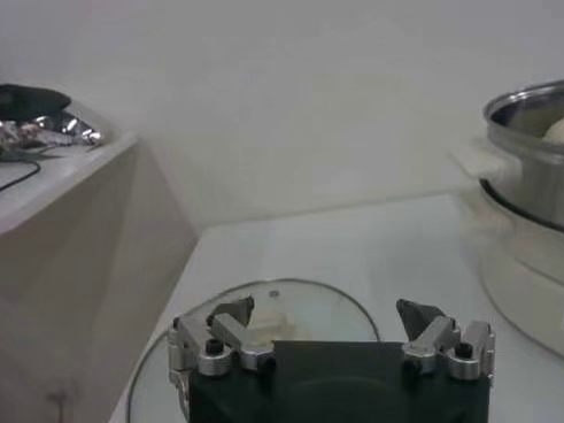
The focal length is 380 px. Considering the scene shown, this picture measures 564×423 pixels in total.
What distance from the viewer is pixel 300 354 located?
15.8cm

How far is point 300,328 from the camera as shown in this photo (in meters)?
0.46

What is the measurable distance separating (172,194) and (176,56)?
251 millimetres

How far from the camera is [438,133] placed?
0.65 metres

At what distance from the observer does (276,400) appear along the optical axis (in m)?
0.13

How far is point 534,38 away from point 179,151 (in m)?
0.62

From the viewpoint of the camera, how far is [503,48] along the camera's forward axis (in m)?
0.58

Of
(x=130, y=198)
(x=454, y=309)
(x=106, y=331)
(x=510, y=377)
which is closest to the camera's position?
(x=510, y=377)

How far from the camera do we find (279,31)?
1.975ft

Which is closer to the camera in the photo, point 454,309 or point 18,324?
point 454,309

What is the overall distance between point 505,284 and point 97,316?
2.787 feet

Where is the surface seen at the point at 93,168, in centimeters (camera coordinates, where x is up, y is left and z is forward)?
(6.2, 26.9, 56.6)

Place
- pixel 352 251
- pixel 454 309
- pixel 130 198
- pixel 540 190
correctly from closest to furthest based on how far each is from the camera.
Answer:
pixel 540 190 < pixel 454 309 < pixel 352 251 < pixel 130 198

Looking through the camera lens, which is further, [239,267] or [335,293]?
[239,267]

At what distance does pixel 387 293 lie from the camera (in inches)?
19.13

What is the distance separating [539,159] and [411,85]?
37.3 cm

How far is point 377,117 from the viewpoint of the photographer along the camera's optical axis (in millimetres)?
649

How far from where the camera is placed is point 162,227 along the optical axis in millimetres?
780

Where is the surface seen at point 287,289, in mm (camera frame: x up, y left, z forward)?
(-108, -9, 529)

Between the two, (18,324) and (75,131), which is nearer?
(75,131)

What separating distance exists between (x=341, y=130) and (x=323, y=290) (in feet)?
0.97

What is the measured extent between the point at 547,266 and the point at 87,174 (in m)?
0.57

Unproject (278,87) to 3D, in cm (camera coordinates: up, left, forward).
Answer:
(20.8, 0.5, 64.2)
